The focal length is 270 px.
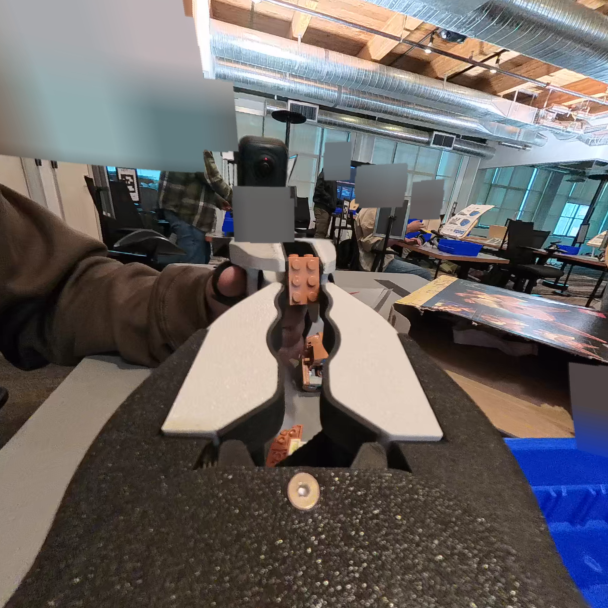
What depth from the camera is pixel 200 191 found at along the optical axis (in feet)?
6.037

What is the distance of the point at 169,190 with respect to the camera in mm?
1795

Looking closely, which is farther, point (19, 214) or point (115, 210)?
point (115, 210)

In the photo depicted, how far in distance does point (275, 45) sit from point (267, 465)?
16.789 ft

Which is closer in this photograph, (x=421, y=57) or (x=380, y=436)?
(x=380, y=436)

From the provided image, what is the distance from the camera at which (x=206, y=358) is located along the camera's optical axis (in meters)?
0.082

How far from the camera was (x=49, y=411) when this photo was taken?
235 mm

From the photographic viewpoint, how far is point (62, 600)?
3.8 cm

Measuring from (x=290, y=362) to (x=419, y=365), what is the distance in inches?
10.73

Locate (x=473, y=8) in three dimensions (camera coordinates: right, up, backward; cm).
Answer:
(134.8, 235.3, -214.5)

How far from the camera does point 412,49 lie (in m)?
4.034

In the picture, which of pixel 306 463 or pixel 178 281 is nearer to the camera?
pixel 306 463

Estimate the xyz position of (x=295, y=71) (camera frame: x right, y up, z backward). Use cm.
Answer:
(-12.8, 351.5, -407.6)

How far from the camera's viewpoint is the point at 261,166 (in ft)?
0.776

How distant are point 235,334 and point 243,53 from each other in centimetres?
515.4

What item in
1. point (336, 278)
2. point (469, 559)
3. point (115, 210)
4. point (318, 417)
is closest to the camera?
point (469, 559)

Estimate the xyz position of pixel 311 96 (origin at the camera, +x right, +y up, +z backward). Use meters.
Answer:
(0.134, 3.662, -4.760)

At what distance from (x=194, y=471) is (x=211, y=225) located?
2.066 meters

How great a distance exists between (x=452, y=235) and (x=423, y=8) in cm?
189.1

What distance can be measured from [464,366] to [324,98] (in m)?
5.744

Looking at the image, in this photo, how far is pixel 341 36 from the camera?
13.564ft

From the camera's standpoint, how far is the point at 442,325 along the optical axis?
0.508 meters

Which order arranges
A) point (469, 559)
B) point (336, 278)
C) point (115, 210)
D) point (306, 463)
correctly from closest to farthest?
point (469, 559) < point (306, 463) < point (336, 278) < point (115, 210)
